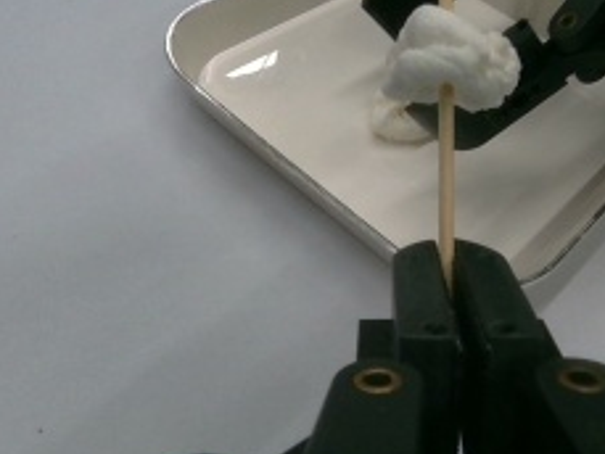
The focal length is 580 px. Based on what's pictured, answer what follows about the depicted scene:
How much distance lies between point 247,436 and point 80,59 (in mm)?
151

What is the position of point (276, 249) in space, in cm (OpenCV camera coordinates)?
(-0.7, 0.7, 17.2)

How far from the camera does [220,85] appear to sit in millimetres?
212

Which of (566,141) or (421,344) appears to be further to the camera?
(566,141)

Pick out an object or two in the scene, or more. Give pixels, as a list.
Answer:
- skewer (445, 191)

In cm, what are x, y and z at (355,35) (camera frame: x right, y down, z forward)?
(2.2, -7.7, 23.3)

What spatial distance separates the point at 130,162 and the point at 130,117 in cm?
2.0

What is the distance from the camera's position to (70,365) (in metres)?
0.15

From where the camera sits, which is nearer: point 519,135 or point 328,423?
point 328,423

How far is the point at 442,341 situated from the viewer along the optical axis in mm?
74

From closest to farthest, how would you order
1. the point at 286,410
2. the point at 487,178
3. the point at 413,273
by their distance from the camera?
the point at 413,273, the point at 286,410, the point at 487,178

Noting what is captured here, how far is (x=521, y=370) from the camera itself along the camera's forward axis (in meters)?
0.07

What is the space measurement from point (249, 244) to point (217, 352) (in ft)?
0.12

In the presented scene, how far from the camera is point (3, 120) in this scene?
20.0cm

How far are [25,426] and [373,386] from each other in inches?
4.09

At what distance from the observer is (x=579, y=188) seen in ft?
0.61

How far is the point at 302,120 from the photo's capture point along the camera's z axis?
7.96 inches

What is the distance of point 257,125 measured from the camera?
0.20m
